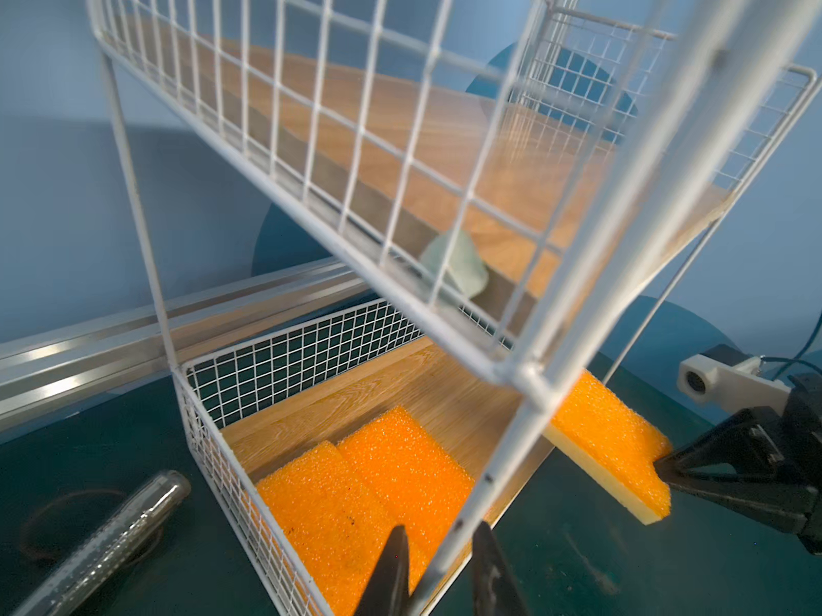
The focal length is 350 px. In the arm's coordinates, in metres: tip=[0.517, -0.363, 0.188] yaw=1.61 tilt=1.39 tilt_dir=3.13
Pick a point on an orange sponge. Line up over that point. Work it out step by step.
Orange sponge: pixel (613, 443)
Spot straight below the gripper: (438, 535)
Error right in the picture ≈ 0.153 m
Error up in the picture ≈ 0.110 m
Picture right, in the arm's axes = (cos(yaw), sin(yaw)) = (cos(1.61), sin(1.61)) = (-0.039, 0.999)
Picture up, in the arm's axes = (-sin(yaw), cos(yaw)) = (-0.999, -0.039)
Move = error right × picture right + error up × picture up = 0.153 × (-0.039, 0.999) + 0.110 × (-0.999, -0.039) = (-0.116, 0.149) m
New position = tip + move = (0.517, -0.363) + (-0.116, 0.149) = (0.401, -0.214) m
Length of the move = √((-0.116)² + 0.149²) = 0.189 m
Lined up to begin with (within 0.02 m)? 0.189 ≥ 0.02, so no
